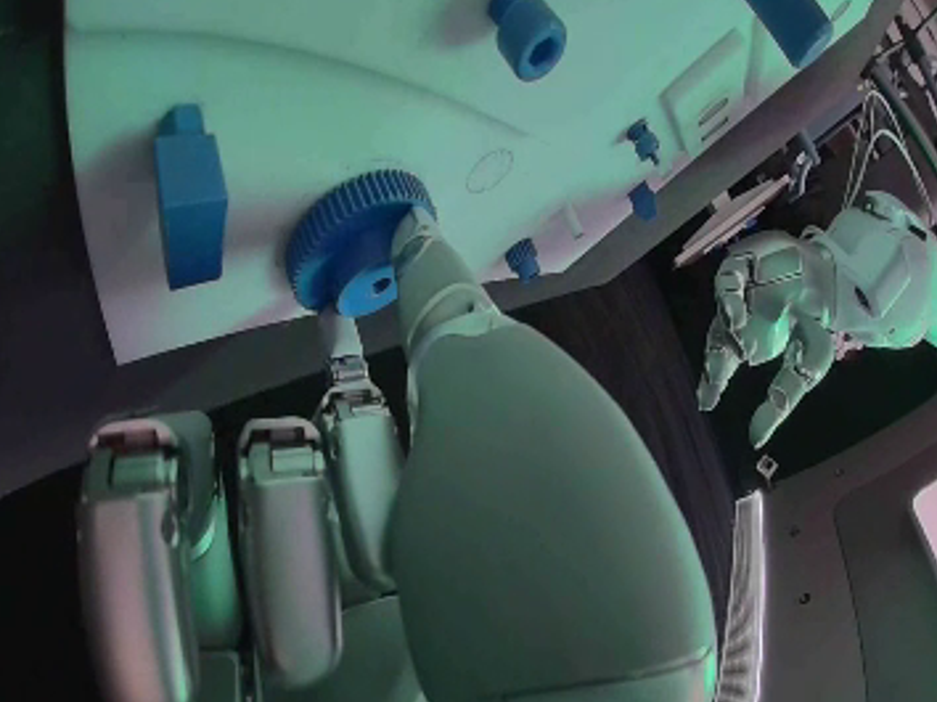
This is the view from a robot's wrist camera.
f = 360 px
Question: From the camera's view, can you rule out the blue block @ (186, 160) being to the left of the blue gear?
Answer: No.

Question: Compared with the blue gear, which side edge of the frame is the blue block @ (186, 160) farther from, right or left?
Answer: Right.

Question: First claim: the blue block @ (186, 160) is not nearer the camera than the blue gear. Second claim: the blue gear is not nearer the camera than the blue block @ (186, 160). Which is accurate, the first claim or the second claim?
Answer: The second claim.

